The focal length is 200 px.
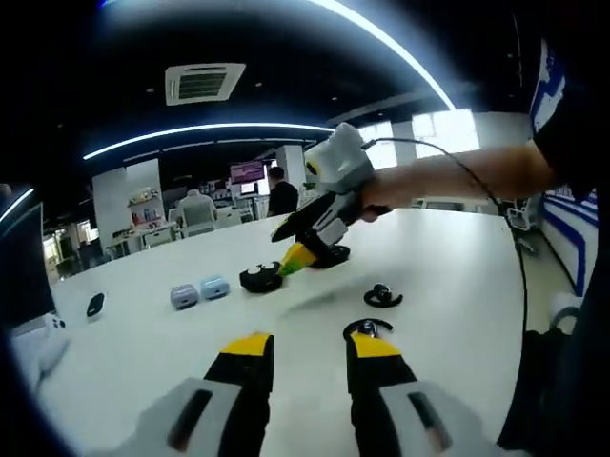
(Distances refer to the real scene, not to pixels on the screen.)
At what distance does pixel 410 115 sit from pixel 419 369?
5347 millimetres

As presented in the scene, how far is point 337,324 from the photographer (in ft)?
0.66

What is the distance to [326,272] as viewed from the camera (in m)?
0.33

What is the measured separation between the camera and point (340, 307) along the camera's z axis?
0.23m

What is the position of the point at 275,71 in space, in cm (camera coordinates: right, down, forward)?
(-47.6, -239.2, 208.2)

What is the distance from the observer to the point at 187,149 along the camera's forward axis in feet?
13.39

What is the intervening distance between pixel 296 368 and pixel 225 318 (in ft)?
0.42

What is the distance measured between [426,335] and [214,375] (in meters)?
0.18

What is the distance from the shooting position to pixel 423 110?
338.9 cm

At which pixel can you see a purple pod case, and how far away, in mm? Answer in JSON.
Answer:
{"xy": [185, 297], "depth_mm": 255}

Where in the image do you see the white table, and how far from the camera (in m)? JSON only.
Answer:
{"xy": [448, 275], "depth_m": 0.249}

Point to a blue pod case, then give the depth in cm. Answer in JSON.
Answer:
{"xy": [213, 286], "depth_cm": 28.2}

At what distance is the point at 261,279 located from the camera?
0.29m

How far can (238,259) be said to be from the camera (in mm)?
465

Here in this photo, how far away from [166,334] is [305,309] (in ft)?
0.62

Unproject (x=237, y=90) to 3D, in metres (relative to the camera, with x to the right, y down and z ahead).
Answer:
(-1.117, -2.328, 2.350)

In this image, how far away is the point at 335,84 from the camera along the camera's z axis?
2691 mm

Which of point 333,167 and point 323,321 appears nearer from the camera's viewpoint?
point 323,321

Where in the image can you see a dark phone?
(95, 304)

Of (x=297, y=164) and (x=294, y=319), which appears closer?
(x=294, y=319)

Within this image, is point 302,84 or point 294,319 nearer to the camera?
point 294,319
